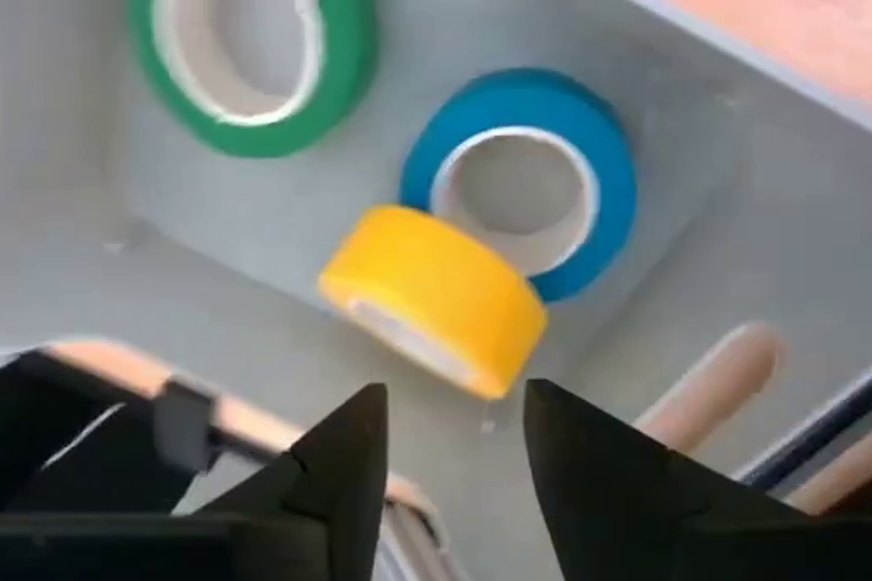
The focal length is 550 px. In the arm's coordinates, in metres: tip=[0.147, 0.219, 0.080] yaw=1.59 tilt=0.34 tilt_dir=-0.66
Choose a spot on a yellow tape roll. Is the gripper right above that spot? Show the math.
Yellow tape roll: pixel (434, 297)
Spot straight below the gripper: (475, 294)
Error right in the image ≈ -0.010 m
Error up in the image ≈ 0.000 m
Image right, in the arm's axes = (cos(yaw), sin(yaw)) = (cos(1.59), sin(1.59)) = (-0.019, 1.000)
Image up, in the arm's axes = (-sin(yaw), cos(yaw)) = (-1.000, -0.019)
Move = error right × image right + error up × image up = -0.010 × (-0.019, 1.000) + 0.000 × (-1.000, -0.019) = (0.000, -0.010) m
Goal = tip + move = (0.147, 0.219) + (0.000, -0.010) = (0.147, 0.209) m
Distance to move = √(0.000² + (-0.010)²) = 0.010 m
Lined up (within 0.02 m)? 0.010 < 0.02, so yes
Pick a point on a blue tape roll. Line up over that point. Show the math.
Blue tape roll: pixel (524, 170)
Spot straight below the gripper: (475, 294)
Error right in the image ≈ 0.008 m
Error up in the image ≈ 0.015 m
Image right, in the arm's axes = (cos(yaw), sin(yaw)) = (cos(1.59), sin(1.59)) = (-0.019, 1.000)
Image up, in the arm's axes = (-sin(yaw), cos(yaw)) = (-1.000, -0.019)
Move = error right × image right + error up × image up = 0.008 × (-0.019, 1.000) + 0.015 × (-1.000, -0.019) = (-0.015, 0.008) m
Goal = tip + move = (0.147, 0.219) + (-0.015, 0.008) = (0.132, 0.227) m
Distance to move = √((-0.015)² + 0.008²) = 0.017 m
Lined up before moving (within 0.02 m)? 0.017 < 0.02, so yes
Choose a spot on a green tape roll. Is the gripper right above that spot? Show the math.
Green tape roll: pixel (256, 63)
Spot straight below the gripper: (475, 294)
Error right in the image ≈ -0.077 m
Error up in the image ≈ 0.041 m
Image right, in the arm's axes = (cos(yaw), sin(yaw)) = (cos(1.59), sin(1.59)) = (-0.019, 1.000)
Image up, in the arm's axes = (-sin(yaw), cos(yaw)) = (-1.000, -0.019)
Move = error right × image right + error up × image up = -0.077 × (-0.019, 1.000) + 0.041 × (-1.000, -0.019) = (-0.040, -0.078) m
Goal = tip + move = (0.147, 0.219) + (-0.040, -0.078) = (0.107, 0.141) m
Distance to move = √((-0.040)² + (-0.078)²) = 0.088 m
Lined up (within 0.02 m)? 0.088 ≥ 0.02, so no
